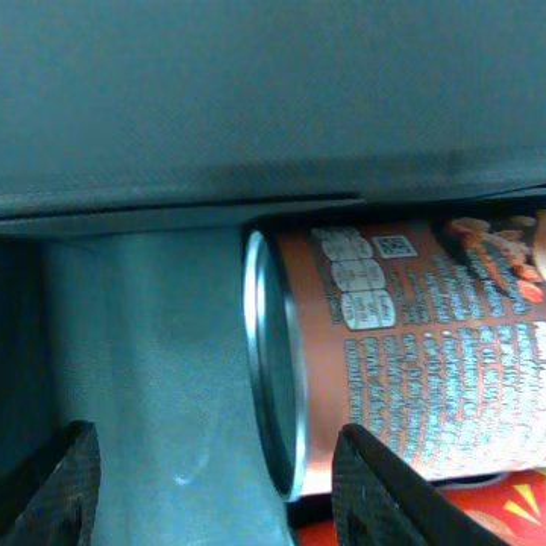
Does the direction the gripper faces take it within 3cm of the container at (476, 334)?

no

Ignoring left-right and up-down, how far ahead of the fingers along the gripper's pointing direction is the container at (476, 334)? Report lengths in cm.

1.2cm

